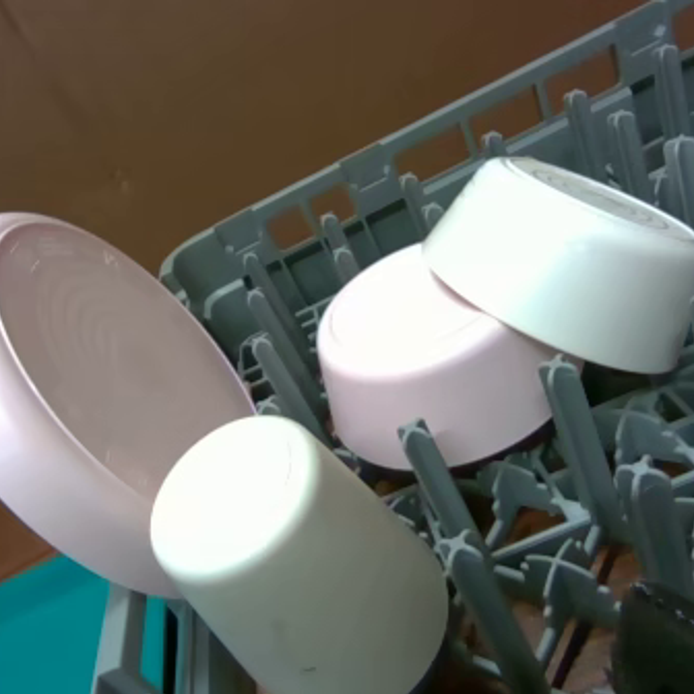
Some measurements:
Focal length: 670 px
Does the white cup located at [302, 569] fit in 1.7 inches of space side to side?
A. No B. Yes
A
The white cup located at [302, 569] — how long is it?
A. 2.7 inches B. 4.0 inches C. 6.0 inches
B
